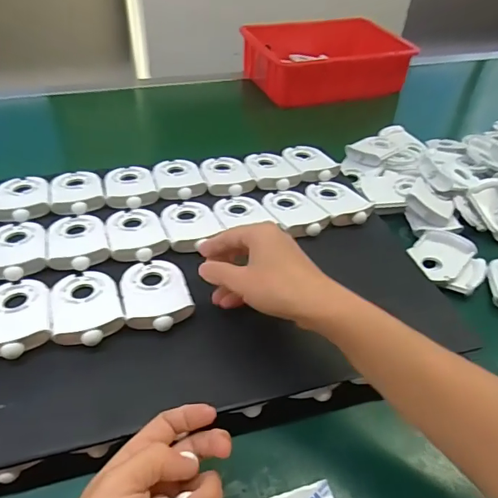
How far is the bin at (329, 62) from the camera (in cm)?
90.1
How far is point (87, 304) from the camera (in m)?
0.395
